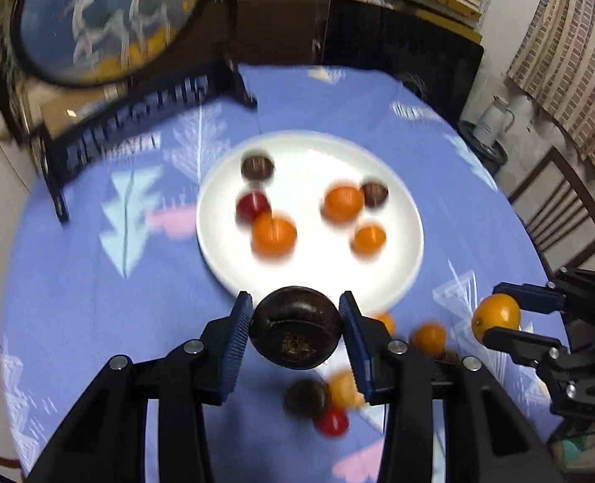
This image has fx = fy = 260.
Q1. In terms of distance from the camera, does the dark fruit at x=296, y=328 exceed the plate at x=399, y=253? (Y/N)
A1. N

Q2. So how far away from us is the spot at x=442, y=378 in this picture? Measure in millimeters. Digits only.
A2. 65

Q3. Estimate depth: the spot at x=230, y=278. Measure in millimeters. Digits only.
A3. 221

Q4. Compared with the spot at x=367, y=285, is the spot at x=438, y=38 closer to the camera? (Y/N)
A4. N

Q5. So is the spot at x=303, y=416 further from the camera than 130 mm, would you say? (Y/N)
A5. Y

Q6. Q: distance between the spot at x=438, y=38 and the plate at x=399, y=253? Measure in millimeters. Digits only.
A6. 1832

